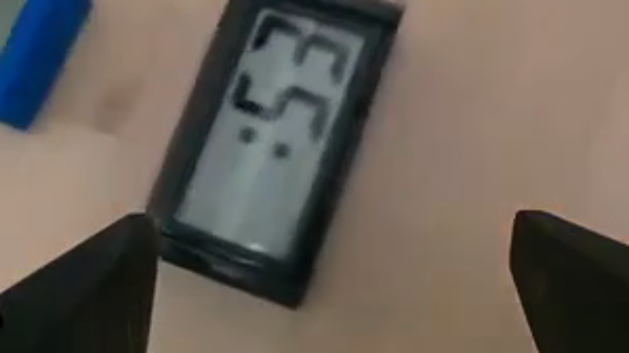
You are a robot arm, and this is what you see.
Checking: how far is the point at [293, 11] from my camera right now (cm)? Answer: 13.7 centimetres
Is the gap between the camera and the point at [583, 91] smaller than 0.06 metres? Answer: no
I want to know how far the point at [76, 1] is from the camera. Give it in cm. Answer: 14.8 centimetres
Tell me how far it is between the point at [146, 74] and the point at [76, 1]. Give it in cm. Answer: 2.3 centimetres
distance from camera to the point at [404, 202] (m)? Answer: 0.145 metres
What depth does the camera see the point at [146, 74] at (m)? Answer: 0.150 metres
